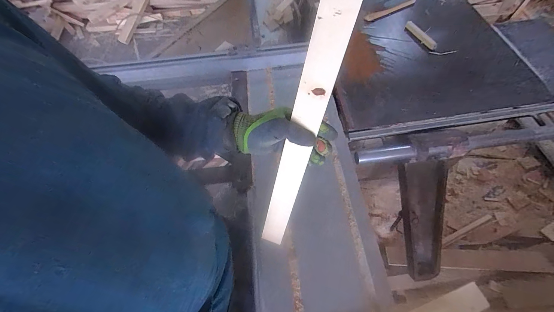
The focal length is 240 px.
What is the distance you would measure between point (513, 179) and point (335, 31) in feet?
7.57

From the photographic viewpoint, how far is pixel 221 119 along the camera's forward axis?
401mm

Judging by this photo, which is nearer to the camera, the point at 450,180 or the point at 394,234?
the point at 394,234

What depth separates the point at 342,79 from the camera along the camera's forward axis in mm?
907

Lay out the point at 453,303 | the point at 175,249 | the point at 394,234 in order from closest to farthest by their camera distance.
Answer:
the point at 175,249 → the point at 453,303 → the point at 394,234

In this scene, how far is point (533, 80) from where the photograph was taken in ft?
3.01

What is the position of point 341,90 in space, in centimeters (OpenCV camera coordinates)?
(23.3, -23.5, 87.6)

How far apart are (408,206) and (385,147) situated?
1.013 ft

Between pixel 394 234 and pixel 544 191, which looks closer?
pixel 394 234

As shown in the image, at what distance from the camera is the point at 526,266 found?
47.86 inches

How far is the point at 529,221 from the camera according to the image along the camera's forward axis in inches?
65.12

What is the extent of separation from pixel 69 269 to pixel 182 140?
265 millimetres

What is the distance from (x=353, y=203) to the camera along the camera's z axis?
687 millimetres

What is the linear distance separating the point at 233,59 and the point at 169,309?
34.55 inches

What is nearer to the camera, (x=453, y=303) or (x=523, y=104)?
(x=453, y=303)

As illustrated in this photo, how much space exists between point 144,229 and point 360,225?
1.814ft

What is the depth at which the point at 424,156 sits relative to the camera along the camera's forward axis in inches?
30.36

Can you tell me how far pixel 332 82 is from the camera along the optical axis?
1.160ft

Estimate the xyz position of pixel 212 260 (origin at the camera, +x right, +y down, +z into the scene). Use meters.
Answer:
(-0.115, 0.187, 0.436)

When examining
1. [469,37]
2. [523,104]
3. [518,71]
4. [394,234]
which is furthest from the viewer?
[394,234]

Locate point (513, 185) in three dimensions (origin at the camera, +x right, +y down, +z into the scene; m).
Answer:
(1.756, 0.215, 1.811)

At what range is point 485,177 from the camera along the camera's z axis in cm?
182.4

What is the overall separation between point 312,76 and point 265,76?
0.64 meters
